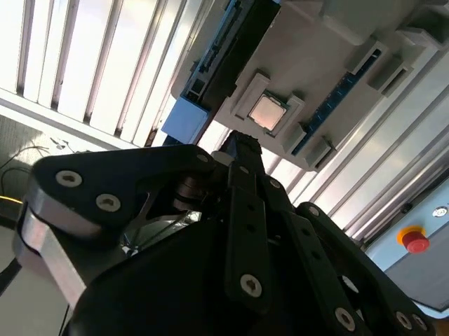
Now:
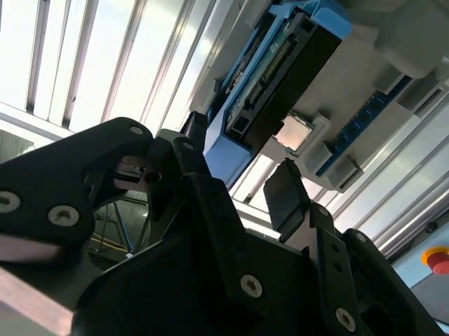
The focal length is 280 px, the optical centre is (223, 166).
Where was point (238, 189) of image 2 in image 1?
hidden
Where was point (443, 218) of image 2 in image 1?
[417, 198]
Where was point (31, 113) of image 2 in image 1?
[22, 95]
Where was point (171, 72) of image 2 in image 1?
[152, 56]
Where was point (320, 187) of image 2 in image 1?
[299, 168]
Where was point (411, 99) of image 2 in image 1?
[379, 80]
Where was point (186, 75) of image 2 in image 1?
[167, 58]
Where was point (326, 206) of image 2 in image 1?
[306, 187]
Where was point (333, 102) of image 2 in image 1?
[306, 83]
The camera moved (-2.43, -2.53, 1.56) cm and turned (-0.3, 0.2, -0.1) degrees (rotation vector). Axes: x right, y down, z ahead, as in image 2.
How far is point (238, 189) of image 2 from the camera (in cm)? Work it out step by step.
In image 1: hidden, so can't triangulate
Depth by eye ≈ 36.2 cm
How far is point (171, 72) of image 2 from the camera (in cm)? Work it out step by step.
In image 1: (152, 56)
Lens distortion: small
Corrected for the turn = (152, 56) rotated by (0.3, -0.2, 0.1) degrees = (151, 54)
Disparity in x = 151 - 171 = -20 px
Pixels from centre = 151 - 223 = -72 px
Depth = (focal length · move right - pixels from centre · move ahead) / disparity = (280 · (-2.43) - (-72) · 1.56) / (-20) = (-680.4 - (-112.32)) / (-20) = -568.08 / (-20) = 28.4 cm
